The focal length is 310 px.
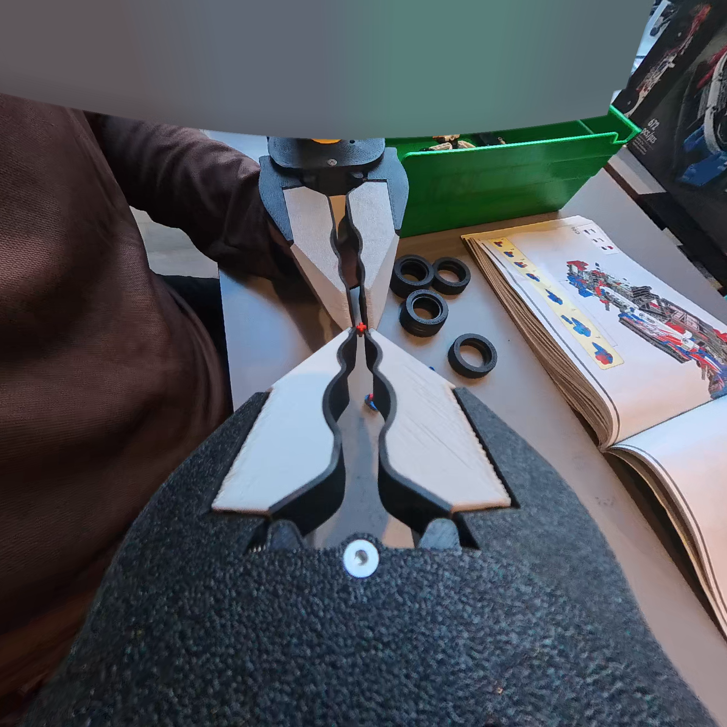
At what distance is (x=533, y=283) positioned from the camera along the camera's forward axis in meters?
0.32

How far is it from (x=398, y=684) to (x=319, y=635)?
12mm

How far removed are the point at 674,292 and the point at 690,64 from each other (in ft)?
1.19

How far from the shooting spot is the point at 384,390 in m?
0.10

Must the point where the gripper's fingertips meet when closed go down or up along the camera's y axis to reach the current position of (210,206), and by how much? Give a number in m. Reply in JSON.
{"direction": "up", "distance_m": 0.133}

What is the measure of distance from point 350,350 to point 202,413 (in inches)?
7.32

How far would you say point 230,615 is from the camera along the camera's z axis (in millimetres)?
45

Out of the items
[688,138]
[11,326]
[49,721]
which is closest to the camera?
[49,721]

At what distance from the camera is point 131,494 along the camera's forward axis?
0.621 ft

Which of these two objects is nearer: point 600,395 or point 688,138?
point 600,395

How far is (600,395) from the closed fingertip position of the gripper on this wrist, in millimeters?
225

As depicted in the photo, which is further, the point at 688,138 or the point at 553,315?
the point at 688,138

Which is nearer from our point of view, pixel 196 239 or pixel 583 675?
pixel 583 675

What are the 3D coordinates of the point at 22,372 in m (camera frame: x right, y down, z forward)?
(-0.161, 0.004, 0.144)

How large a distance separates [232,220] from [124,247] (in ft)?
0.29

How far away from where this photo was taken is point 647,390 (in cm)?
26.2

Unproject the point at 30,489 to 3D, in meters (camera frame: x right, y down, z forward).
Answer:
(-0.154, 0.058, 0.141)

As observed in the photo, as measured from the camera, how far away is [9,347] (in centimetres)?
14.0

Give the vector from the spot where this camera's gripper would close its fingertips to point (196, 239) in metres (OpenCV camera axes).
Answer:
(-0.172, -0.114, 0.163)

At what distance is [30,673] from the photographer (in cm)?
20.0

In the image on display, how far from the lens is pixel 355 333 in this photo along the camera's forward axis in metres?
0.14

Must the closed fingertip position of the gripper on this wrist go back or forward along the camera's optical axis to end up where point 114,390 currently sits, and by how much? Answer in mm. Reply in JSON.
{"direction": "forward", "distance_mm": 30}

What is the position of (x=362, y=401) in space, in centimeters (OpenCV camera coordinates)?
(-0.1, 3.2, 26.3)

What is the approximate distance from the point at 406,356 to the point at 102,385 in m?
0.18

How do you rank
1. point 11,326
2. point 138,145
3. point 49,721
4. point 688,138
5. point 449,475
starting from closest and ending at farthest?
point 49,721
point 449,475
point 11,326
point 138,145
point 688,138

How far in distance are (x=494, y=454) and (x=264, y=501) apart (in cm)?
5.5

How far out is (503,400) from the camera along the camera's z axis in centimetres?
28.0
